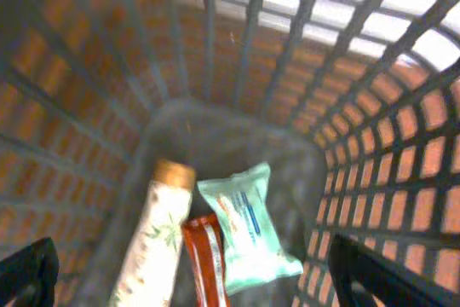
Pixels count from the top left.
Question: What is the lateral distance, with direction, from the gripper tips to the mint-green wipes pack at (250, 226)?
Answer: I'd say 2.3 inches to the right.

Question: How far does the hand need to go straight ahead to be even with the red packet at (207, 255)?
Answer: Roughly 5.9 inches ahead of the tips.

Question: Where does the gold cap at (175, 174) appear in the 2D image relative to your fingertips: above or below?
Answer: The gold cap at (175, 174) appears above the fingertips in the 2D image.

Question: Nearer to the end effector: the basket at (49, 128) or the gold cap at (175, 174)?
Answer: The basket.

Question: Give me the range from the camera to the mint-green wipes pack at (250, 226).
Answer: It's about 11.7 inches away.

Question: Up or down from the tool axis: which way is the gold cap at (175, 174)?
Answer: The gripper should go down.

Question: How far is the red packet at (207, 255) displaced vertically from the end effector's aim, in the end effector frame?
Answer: Nudge it 6.2 inches down.

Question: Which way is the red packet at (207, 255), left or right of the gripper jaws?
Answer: Looks like right.

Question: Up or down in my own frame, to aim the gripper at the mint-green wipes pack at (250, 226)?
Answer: The gripper should go down.

